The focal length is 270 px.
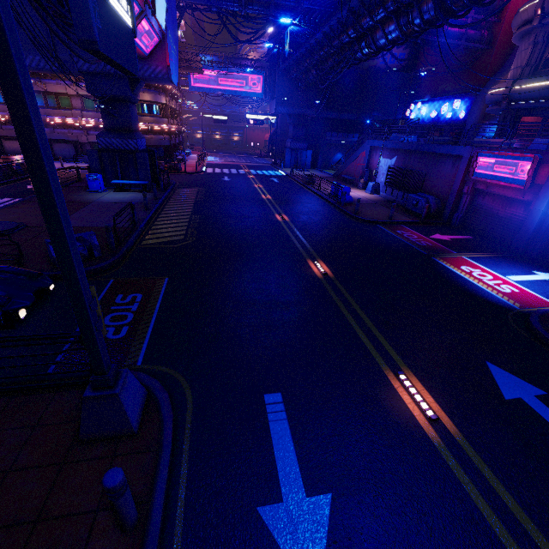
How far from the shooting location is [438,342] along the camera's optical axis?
754cm

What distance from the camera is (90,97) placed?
101 feet

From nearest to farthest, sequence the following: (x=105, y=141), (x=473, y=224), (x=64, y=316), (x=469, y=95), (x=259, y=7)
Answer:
1. (x=64, y=316)
2. (x=473, y=224)
3. (x=105, y=141)
4. (x=259, y=7)
5. (x=469, y=95)

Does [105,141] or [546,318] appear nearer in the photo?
[546,318]

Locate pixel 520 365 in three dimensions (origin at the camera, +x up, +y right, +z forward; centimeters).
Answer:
(-231, 620, 693)

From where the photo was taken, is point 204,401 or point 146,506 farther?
point 204,401

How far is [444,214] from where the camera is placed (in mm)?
18797

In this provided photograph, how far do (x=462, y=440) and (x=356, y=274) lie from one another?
6.71 metres

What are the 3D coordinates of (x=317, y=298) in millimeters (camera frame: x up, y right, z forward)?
(-815, 1445, 9156)

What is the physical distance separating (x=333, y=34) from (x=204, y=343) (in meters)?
25.4

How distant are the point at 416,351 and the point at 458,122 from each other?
36.9m

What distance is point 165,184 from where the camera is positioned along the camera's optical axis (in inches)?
878

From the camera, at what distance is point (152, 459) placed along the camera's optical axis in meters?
4.26

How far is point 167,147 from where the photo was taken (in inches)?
1441

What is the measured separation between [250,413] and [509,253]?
1616cm

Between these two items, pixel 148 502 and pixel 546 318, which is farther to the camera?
pixel 546 318

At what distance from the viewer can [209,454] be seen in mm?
4570

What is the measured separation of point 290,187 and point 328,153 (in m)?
18.4

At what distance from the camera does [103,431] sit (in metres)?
4.46

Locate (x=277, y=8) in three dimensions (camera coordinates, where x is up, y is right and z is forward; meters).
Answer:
(23.80, 0.27, 24.53)

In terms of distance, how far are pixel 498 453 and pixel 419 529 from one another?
2.27m

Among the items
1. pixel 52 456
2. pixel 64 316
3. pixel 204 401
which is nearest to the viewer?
pixel 52 456

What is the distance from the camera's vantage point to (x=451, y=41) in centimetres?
2798
